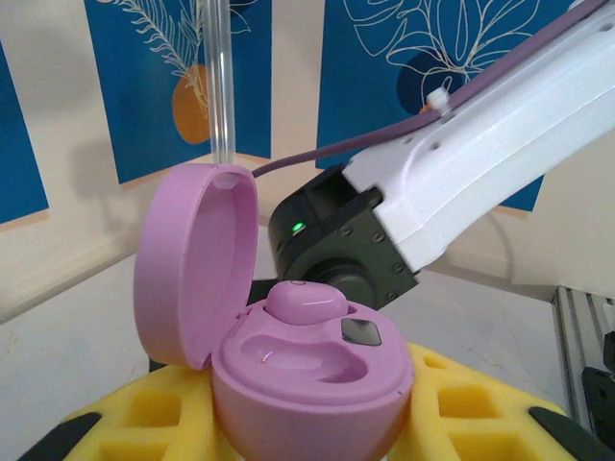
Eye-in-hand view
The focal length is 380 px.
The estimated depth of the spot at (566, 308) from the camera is 602 mm.
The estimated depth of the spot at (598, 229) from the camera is 604 mm.
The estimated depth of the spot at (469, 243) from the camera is 711 mm.
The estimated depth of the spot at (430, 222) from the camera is 185 mm.
